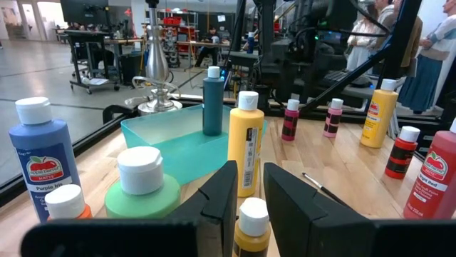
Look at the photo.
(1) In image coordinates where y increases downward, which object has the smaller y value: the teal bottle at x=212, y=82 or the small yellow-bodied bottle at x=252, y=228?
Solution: the teal bottle
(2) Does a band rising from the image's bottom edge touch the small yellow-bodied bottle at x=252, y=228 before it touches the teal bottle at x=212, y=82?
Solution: yes
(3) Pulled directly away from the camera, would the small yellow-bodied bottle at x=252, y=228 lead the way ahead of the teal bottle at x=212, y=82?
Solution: no
